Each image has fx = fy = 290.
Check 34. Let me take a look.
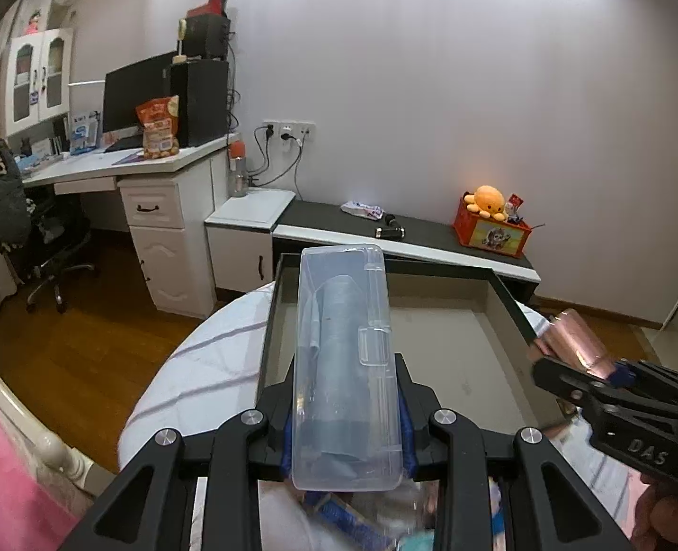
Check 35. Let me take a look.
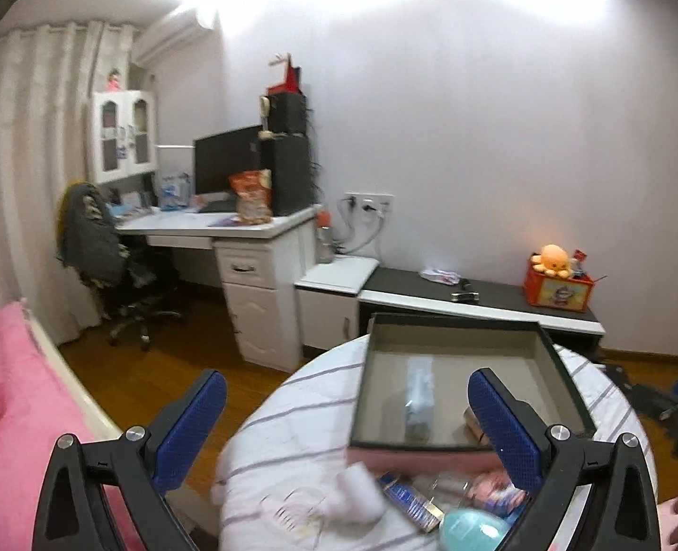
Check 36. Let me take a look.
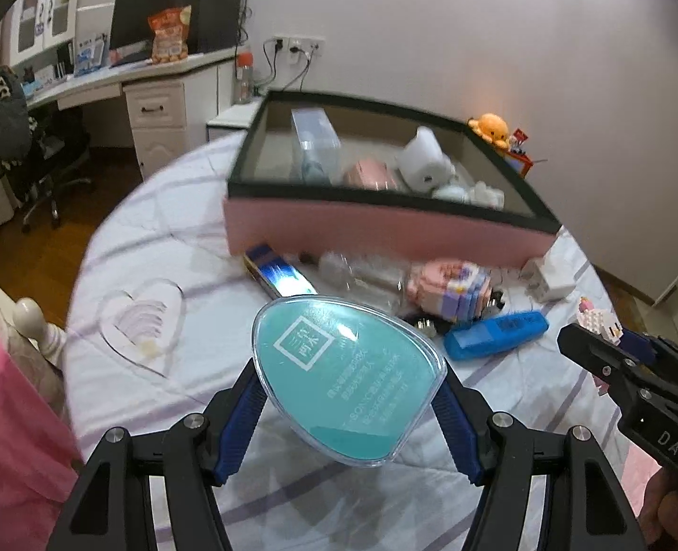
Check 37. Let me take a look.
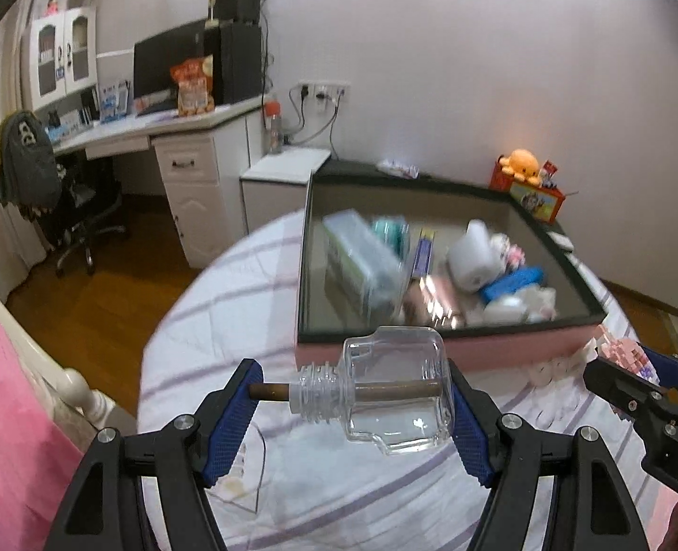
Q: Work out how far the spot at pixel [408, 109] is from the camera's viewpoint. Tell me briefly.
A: The depth is 1145 mm.
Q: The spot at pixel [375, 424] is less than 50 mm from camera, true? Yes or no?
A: no
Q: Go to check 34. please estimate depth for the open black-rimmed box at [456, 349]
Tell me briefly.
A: The open black-rimmed box at [456, 349] sits about 310 mm away.
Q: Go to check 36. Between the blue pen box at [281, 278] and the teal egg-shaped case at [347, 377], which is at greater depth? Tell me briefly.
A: The blue pen box is more distant.
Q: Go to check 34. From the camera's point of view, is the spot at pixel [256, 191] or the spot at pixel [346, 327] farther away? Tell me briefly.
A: Farther: the spot at pixel [256, 191]
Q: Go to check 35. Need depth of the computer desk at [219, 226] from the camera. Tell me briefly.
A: 1217 mm.
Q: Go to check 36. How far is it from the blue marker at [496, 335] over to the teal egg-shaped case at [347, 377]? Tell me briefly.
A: It comes to 130 mm.
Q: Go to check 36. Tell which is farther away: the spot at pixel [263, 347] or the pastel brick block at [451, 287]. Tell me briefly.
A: The more distant is the pastel brick block at [451, 287].
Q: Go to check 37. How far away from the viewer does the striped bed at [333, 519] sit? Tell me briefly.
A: Close to 127 mm.
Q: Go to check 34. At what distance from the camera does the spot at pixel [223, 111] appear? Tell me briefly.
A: The spot at pixel [223, 111] sits about 1084 mm away.
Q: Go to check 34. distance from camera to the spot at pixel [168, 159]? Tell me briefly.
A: 825 mm, roughly.
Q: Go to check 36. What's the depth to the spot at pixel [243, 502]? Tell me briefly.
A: Estimated at 97 mm.
